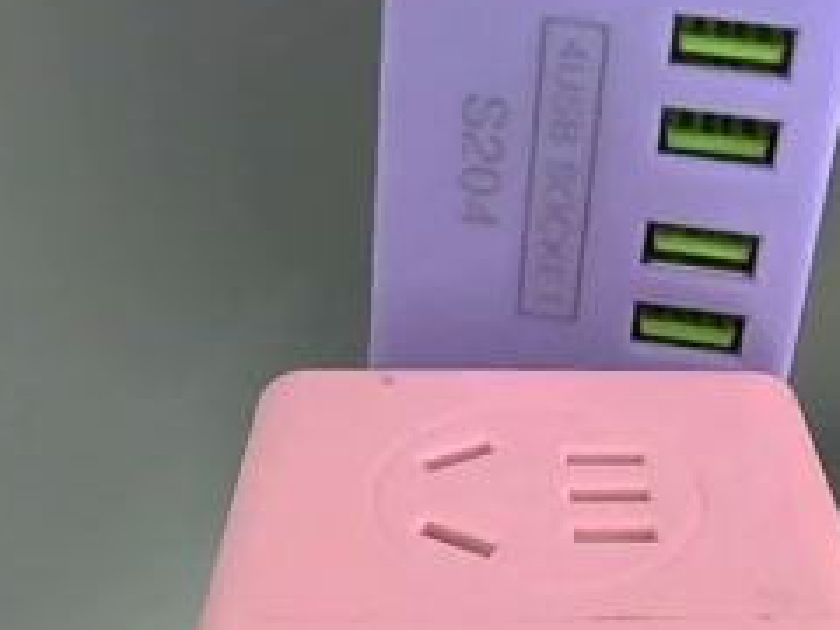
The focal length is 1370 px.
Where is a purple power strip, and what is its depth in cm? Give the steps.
Position in the image: (624, 22)
Edge pixels: (383, 97), (838, 119)
Span in the image = sqrt((838 - 383)^2 + (119 - 97)^2) = 456 px
Real span: about 4.7 cm
Depth = focal length * real span / span in the image = 1370 * 4.7 / 456 = 14.1 cm
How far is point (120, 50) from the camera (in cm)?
19.2
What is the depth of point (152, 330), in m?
0.213
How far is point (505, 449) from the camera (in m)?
0.134
